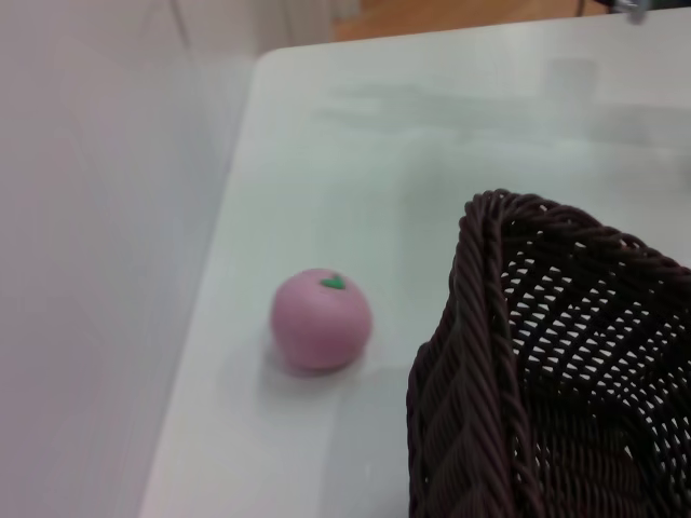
Which one is deeper in the image, the point at column 428, row 338 or the point at column 87, row 66?
the point at column 428, row 338
What depth does the camera see the whole peach located at column 322, row 319 at?
roughly 39.1 cm
For my depth test, please say which of the point at column 642, row 255 and the point at column 236, row 87 is the farther object.
the point at column 236, row 87
